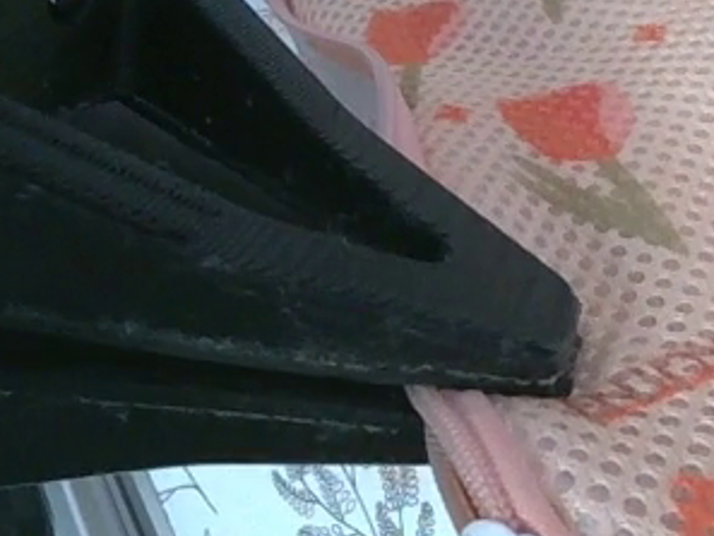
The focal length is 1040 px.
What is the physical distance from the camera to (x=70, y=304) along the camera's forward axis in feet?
0.288

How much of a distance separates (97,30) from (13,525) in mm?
210

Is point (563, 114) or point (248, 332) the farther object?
point (563, 114)

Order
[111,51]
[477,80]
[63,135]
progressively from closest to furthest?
[63,135]
[111,51]
[477,80]

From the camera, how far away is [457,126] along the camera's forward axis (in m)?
0.142

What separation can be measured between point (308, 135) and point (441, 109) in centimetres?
3.8

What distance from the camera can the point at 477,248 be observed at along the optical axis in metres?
0.106

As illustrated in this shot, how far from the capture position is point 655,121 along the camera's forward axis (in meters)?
0.136

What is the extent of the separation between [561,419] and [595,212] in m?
0.036

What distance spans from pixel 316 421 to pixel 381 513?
145 mm

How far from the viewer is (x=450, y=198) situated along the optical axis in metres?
0.111

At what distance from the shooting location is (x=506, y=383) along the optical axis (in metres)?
0.098

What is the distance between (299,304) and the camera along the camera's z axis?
0.091 metres

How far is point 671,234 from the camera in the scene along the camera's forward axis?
4.74 inches

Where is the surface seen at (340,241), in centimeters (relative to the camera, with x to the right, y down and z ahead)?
(-0.1, -0.2, 9.6)

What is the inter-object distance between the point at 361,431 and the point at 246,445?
0.43 inches

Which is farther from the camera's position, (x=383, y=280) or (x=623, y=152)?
(x=623, y=152)

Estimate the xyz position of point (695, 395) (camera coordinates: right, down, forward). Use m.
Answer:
(0.035, 0.013, 0.101)

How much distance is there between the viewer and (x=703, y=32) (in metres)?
0.146

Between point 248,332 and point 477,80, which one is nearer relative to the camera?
point 248,332

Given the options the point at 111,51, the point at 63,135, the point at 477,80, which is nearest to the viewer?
the point at 63,135

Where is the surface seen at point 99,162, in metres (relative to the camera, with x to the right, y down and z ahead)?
(-0.020, -0.008, 0.087)
